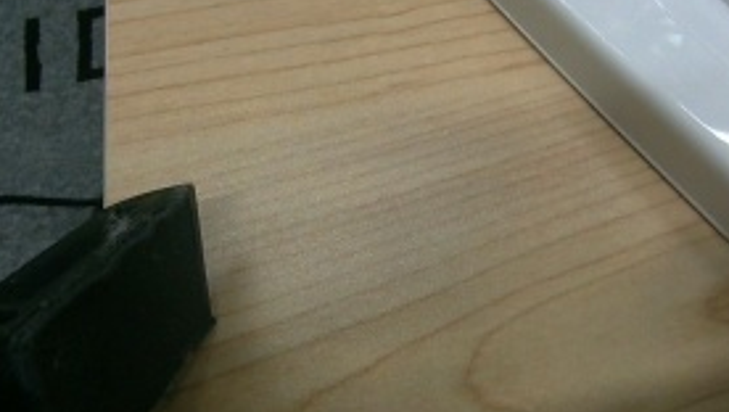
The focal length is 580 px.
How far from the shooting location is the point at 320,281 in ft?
0.336

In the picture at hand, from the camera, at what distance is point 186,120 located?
0.119m

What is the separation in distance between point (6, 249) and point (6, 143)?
0.158 metres

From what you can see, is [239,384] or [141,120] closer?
[239,384]

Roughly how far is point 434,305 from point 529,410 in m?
0.023

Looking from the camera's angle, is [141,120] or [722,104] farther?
[141,120]

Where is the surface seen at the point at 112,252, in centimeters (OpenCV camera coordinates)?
(-2.9, 0.5, 7.1)

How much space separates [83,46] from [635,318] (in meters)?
0.951

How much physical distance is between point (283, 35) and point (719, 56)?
0.090 metres

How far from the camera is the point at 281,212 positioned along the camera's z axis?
0.356ft

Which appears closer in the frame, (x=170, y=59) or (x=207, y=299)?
(x=207, y=299)

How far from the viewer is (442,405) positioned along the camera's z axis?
0.092 m

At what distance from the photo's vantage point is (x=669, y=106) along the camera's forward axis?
9.4cm

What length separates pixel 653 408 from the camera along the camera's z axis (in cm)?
8.8

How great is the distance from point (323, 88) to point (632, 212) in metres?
0.065

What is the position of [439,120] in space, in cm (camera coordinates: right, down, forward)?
(1.5, -1.7, 11.3)

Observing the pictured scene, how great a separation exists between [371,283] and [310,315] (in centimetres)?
1.2

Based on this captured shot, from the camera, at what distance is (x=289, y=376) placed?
0.318 feet

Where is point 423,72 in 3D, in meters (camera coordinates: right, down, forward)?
(0.013, -0.028, 0.117)

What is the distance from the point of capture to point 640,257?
0.320 feet

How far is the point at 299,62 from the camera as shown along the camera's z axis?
0.122 metres
